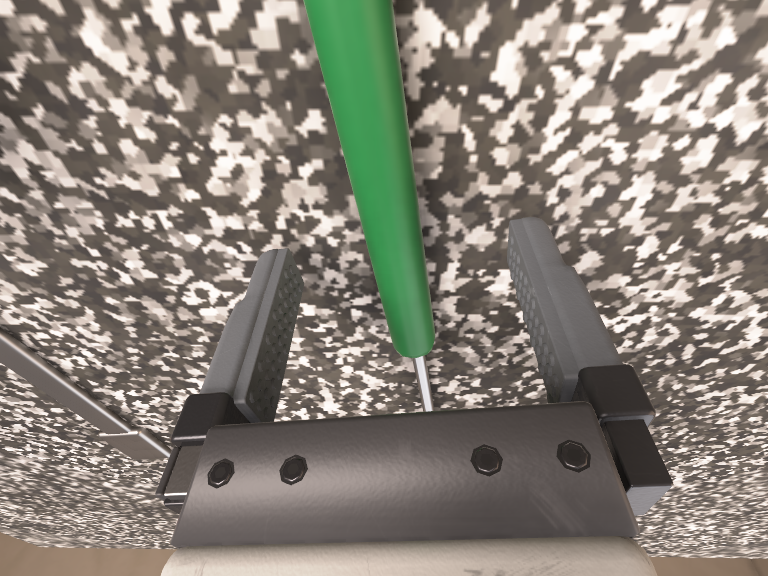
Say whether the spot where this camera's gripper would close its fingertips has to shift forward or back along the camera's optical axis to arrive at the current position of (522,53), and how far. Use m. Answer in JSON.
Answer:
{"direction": "back", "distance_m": 0.033}

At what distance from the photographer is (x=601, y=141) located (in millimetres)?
112

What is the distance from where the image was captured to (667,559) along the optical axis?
8.413 ft

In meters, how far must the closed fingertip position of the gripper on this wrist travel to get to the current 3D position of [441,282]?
0.031

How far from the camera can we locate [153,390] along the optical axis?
0.708 ft

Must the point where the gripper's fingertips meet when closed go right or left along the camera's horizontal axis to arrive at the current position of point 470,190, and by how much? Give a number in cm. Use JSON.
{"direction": "right", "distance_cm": 2.2}

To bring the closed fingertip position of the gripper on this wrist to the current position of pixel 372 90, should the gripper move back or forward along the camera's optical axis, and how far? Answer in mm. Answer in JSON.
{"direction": "back", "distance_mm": 43}

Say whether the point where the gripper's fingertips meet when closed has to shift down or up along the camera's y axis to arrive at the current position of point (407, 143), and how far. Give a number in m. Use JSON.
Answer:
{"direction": "up", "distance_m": 0.025}

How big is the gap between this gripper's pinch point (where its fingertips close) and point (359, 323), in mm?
52

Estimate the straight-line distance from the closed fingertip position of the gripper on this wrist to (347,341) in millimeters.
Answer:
66

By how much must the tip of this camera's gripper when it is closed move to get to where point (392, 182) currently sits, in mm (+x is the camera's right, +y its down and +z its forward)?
(-3, -16, -27)

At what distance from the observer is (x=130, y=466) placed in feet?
0.971

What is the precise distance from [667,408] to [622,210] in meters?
0.153

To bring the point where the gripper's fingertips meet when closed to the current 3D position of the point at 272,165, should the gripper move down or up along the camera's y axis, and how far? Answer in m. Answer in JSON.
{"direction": "up", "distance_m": 0.026}

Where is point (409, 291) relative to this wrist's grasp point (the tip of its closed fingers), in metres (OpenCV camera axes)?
(0.004, 0.012, 0.002)

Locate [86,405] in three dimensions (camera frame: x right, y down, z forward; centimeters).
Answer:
(-16.4, 6.5, 21.9)

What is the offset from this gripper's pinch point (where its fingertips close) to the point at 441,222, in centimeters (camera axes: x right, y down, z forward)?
(1.4, -1.1, 0.3)

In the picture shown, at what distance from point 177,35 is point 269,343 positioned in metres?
0.078

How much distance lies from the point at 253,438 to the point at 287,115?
0.083 meters

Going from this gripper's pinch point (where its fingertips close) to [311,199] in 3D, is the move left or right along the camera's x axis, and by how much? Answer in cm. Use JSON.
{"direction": "left", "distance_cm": 2.8}
